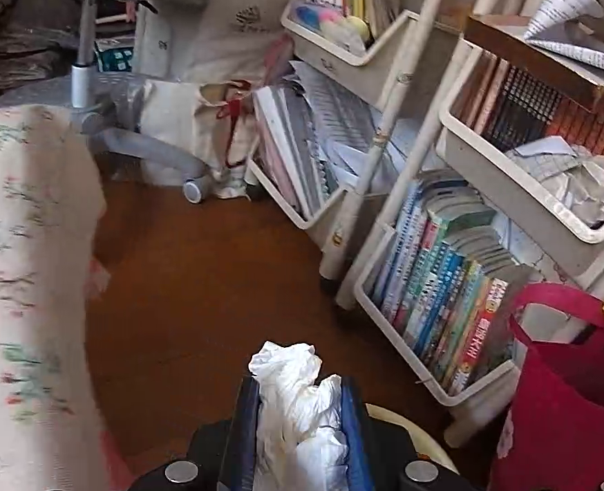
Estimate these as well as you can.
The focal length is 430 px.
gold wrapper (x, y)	not in frame
estimated depth of the crumpled white tissue	4 inches
